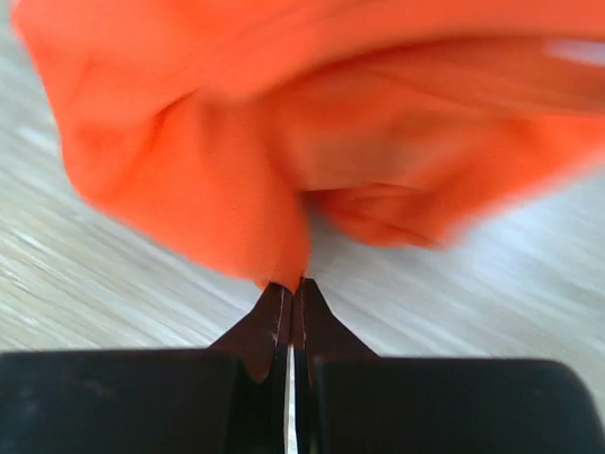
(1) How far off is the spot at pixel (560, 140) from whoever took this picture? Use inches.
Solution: 4.7 inches
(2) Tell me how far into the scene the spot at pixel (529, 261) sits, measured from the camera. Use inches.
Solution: 5.7 inches
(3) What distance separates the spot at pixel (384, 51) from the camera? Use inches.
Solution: 4.9 inches
